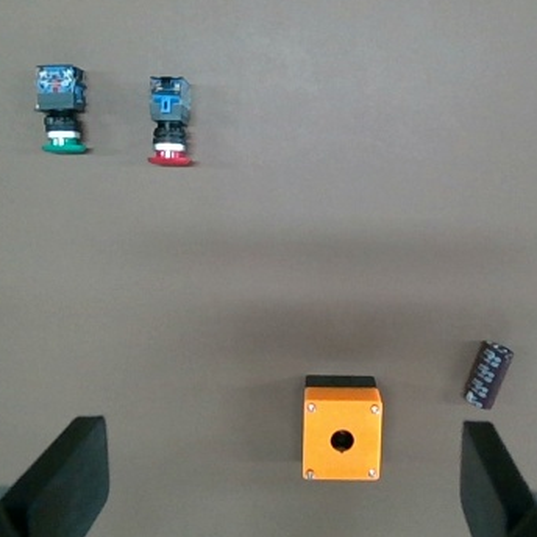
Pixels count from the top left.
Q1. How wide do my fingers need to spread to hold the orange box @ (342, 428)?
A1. roughly 72 mm

